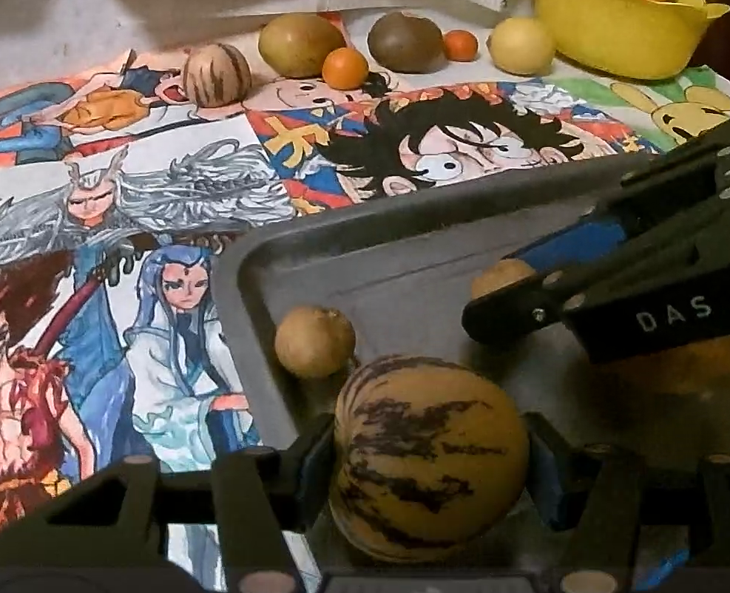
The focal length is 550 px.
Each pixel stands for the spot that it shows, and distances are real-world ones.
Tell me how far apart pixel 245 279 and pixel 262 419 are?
7.9 centimetres

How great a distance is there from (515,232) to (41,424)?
0.792 feet

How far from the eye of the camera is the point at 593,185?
30.9cm

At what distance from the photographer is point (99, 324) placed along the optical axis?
0.705ft

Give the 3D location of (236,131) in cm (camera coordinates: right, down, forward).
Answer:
(-8.7, -10.8, 34.4)

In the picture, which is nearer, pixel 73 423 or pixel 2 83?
pixel 73 423

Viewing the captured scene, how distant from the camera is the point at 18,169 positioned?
30.3cm

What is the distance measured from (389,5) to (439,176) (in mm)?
285

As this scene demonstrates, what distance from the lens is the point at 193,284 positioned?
0.778 ft

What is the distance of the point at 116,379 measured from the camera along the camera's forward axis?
0.663 feet

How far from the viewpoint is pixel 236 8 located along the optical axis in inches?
16.64

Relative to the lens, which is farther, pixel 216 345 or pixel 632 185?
pixel 216 345

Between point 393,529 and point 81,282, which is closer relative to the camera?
point 393,529

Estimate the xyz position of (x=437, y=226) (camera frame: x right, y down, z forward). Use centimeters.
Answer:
(3.7, -3.6, 27.7)

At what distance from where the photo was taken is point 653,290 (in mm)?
118

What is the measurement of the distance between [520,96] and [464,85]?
0.049 m

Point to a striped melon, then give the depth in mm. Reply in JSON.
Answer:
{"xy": [429, 458], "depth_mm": 112}

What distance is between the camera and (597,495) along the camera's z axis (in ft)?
0.258
